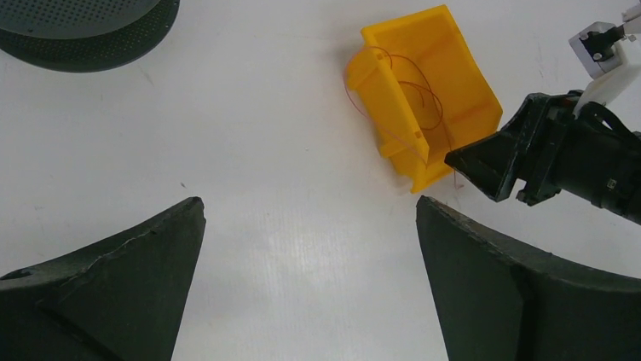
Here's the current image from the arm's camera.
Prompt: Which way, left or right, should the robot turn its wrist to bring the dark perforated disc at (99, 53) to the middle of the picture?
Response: Left.

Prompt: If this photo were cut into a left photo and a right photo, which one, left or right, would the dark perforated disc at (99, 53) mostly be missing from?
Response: Right.

